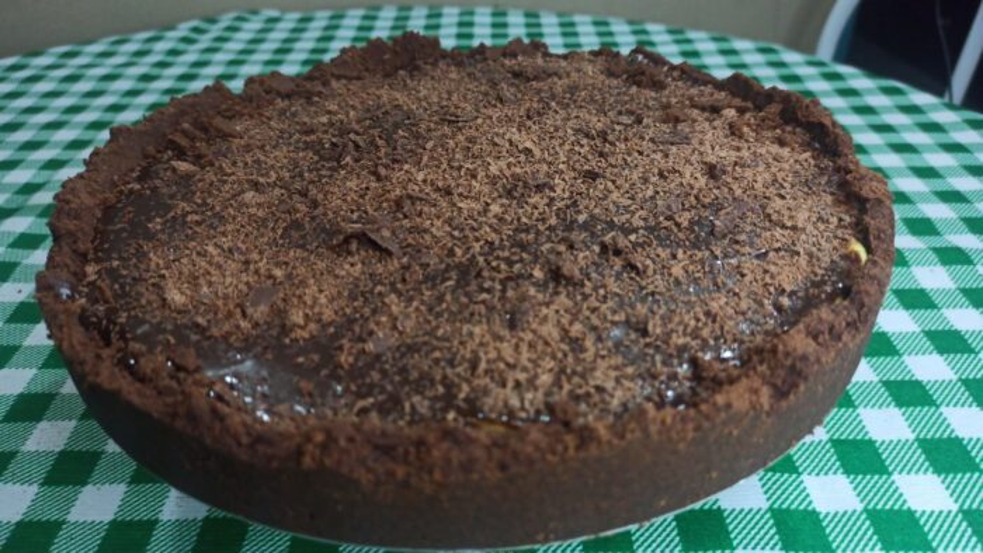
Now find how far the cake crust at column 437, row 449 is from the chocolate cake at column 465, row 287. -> 2.6 in
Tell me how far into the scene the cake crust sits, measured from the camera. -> 12.8 in
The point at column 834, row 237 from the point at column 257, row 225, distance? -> 7.5 in
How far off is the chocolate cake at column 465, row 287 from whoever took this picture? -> 14.8 in
